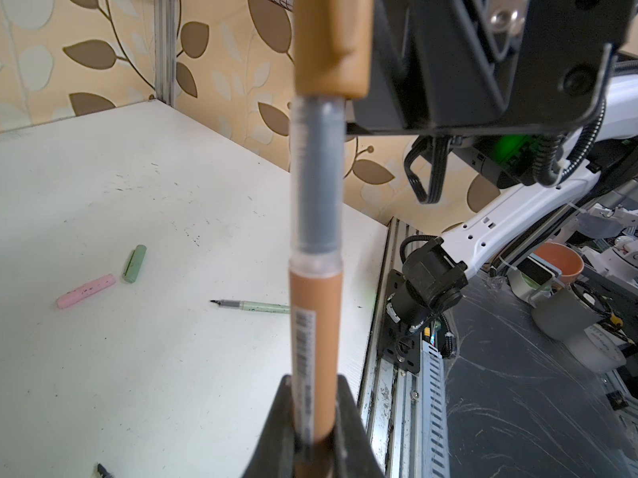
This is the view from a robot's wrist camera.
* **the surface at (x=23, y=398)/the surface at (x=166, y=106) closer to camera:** the surface at (x=23, y=398)
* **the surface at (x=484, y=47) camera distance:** 7 centimetres
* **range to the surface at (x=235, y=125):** 76 centimetres
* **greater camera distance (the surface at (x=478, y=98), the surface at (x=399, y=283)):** the surface at (x=399, y=283)
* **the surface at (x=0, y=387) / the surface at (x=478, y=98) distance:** 42 centimetres
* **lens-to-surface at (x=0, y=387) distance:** 24 centimetres
